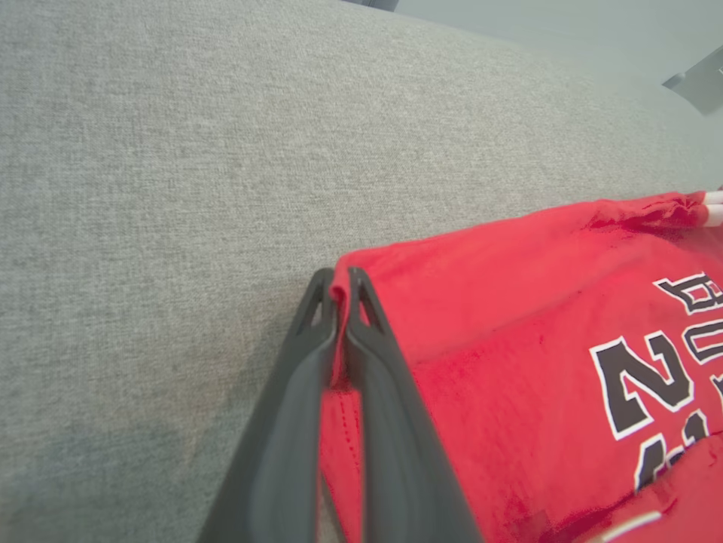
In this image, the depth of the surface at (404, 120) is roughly 20.5 cm.
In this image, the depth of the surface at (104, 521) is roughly 9.2 cm.
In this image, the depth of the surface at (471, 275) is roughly 17.3 cm.
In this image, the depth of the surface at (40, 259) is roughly 10.5 cm.
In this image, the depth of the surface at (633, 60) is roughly 88.9 cm.
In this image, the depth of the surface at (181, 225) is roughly 12.8 cm.
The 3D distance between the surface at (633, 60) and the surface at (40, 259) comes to 119.6 cm.
